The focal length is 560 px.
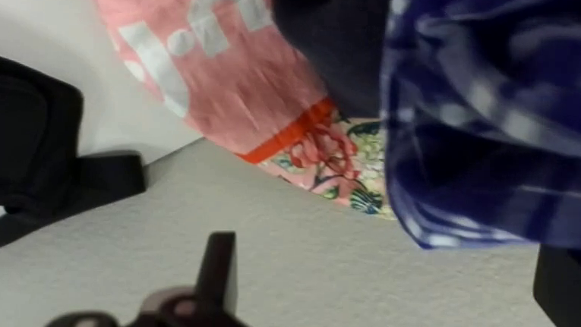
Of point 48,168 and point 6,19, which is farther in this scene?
point 48,168

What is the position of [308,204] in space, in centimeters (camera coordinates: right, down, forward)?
(1.7, 3.9, 52.1)

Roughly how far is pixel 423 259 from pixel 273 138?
192 millimetres

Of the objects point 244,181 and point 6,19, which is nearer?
point 6,19

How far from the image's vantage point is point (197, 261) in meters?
0.54

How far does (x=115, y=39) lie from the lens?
30.0 cm

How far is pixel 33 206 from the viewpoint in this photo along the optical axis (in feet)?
1.78

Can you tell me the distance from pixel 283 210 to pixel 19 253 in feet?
1.04

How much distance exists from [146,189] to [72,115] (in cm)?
13.0

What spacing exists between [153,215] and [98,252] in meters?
0.07

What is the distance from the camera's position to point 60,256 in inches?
23.44

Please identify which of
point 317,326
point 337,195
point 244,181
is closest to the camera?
point 337,195

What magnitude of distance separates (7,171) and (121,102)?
0.12 metres

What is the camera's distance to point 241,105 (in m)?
0.35

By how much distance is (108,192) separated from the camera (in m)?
0.57

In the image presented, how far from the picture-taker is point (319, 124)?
0.37 metres

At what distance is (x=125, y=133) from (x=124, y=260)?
0.13 metres

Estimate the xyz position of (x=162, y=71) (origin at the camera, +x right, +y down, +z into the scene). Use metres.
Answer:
(-0.073, -0.052, 0.320)

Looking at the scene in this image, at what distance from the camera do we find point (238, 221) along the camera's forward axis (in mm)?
539

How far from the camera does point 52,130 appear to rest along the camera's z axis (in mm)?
470

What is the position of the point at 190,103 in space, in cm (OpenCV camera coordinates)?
(-6.0, -3.6, 33.4)

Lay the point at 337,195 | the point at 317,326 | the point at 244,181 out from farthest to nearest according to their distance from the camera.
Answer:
the point at 244,181 > the point at 317,326 > the point at 337,195

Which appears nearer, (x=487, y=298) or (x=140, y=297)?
(x=487, y=298)
